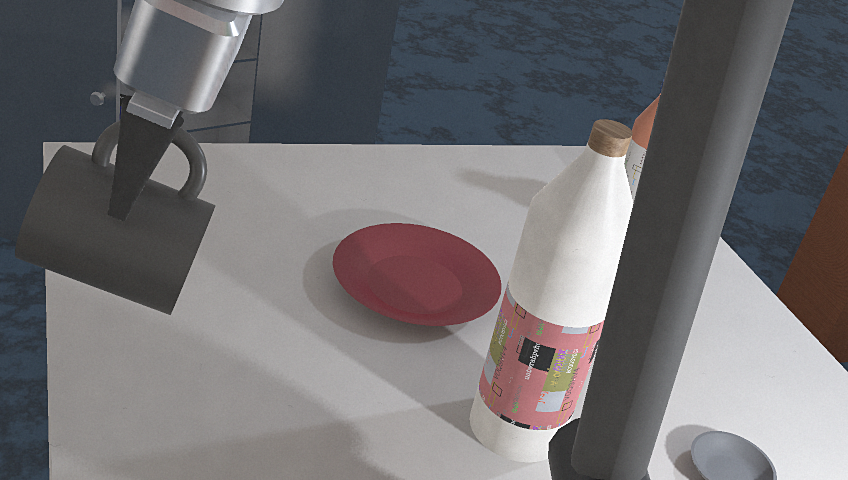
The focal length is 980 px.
The bottle at (555, 300) or the plate at (417, 274): which one is farther away from the camera?
Answer:
the plate
Point (480, 265) or the mug at (108, 243): which one is farther away from the camera?
Answer:
point (480, 265)
Point (140, 22) or point (762, 273): which one is farther away from the camera?
Answer:
point (762, 273)
Point (265, 121) or point (431, 53): which one is farther away from the camera?
Answer:
point (431, 53)
Check whether the distance from the camera to point (783, 58) exceeds 7 feet.
Answer:
yes
